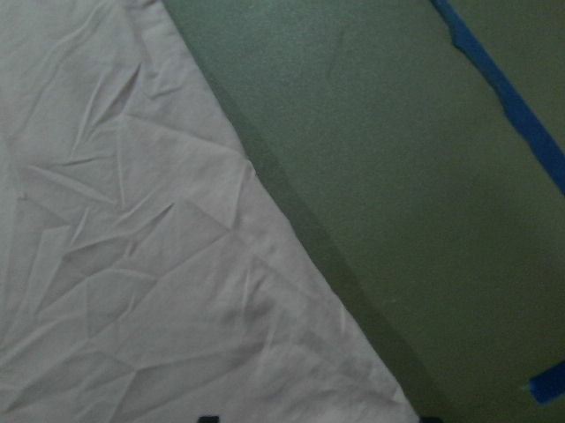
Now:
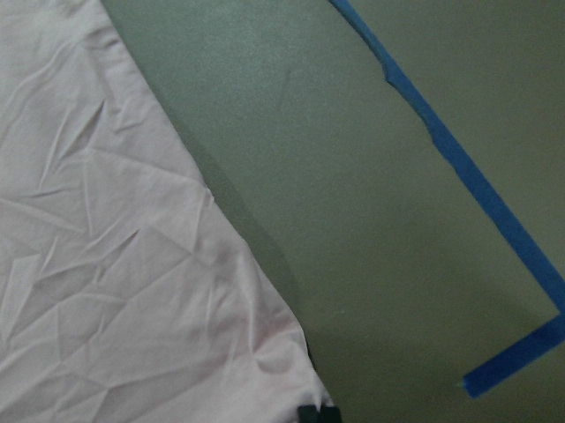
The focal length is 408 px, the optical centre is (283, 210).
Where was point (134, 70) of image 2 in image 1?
[173, 32]
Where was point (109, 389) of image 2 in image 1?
[137, 370]
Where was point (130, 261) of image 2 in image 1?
[163, 236]
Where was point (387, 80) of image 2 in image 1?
[453, 44]
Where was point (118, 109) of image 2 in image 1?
[155, 73]
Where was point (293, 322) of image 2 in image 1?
[340, 309]
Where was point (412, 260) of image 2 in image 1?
[477, 246]
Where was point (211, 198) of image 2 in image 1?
[252, 171]
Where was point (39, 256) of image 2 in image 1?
[69, 227]
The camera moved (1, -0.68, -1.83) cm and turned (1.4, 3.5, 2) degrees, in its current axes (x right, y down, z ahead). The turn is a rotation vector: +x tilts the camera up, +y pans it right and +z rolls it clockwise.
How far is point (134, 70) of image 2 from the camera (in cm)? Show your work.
Match in image 1: (173, 32)
Lens distortion: small
Without the rotation = (173, 32) rotated by (-1.4, -3.5, -2) degrees = (141, 45)
Disparity in y = 45 - 70 = -25 px
Pixels from centre = 45 - 210 = -165 px
Depth = (focal length * move down - pixels from centre * move ahead) / disparity = (408 * (-0.68) - (-165) * (-1.83)) / (-25) = (-277.44 - 301.95) / (-25) = -579.39 / (-25) = 23.2 cm
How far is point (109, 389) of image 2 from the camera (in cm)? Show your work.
Match in image 1: (137, 370)
Lens distortion: small
Without the rotation = (137, 370) rotated by (-1.4, -3.5, -2) degrees = (113, 391)
Disparity in x = 113 - 109 = 4 px, too small to triangulate
Depth by eye ≈ 19.8 cm
